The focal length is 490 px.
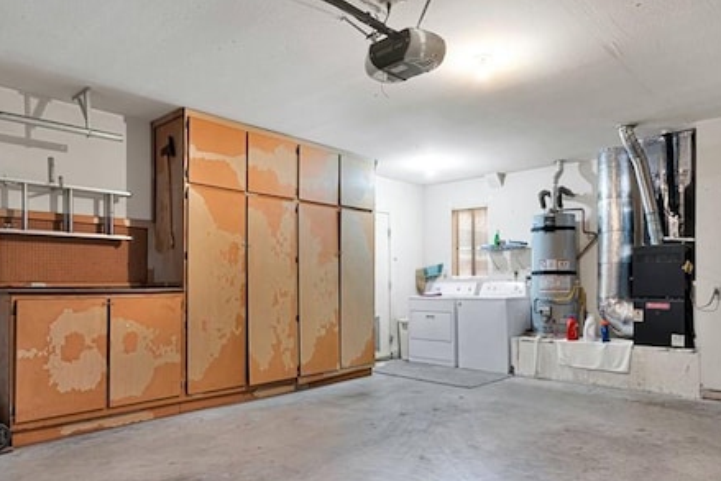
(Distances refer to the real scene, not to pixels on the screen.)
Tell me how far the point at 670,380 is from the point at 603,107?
104 inches

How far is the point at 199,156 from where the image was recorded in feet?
13.9

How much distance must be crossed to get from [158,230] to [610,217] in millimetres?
4565

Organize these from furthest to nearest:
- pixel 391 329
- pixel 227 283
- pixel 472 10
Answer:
pixel 391 329 > pixel 227 283 > pixel 472 10

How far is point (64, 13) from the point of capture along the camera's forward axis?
2.71 metres

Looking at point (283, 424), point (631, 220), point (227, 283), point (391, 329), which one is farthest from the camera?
point (391, 329)

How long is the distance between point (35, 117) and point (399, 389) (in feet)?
12.8

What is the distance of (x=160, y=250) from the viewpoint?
437 cm

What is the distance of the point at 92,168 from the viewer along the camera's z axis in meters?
4.14

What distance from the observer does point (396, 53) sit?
242 centimetres

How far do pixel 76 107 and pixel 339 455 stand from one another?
3454mm

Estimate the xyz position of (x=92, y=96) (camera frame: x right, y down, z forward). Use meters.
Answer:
(-2.09, -1.12, 3.89)

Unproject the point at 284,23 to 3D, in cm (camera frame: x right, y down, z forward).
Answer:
(-42, -121, 283)

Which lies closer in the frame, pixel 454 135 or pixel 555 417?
pixel 555 417

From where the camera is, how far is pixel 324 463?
2739 millimetres

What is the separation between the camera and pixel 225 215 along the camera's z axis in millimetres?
4358

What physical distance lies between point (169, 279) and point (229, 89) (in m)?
1.69

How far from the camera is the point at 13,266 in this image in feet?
12.0

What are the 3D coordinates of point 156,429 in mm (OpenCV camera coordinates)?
(-1501, 1399, 3505)

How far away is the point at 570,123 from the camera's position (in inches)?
182

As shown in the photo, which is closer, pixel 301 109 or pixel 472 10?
pixel 472 10

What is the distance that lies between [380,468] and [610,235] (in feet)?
12.6

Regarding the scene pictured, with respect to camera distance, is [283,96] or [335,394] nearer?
[283,96]
